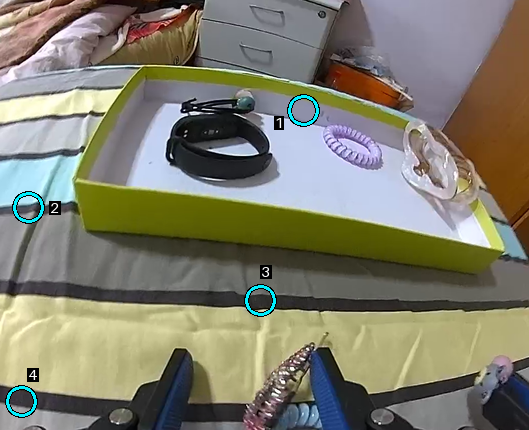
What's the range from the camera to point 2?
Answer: about 5.6 inches
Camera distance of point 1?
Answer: about 10.4 inches
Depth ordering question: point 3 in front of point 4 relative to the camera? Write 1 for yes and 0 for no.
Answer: 0
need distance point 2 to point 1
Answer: about 8.7 inches
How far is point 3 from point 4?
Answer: about 4.7 inches
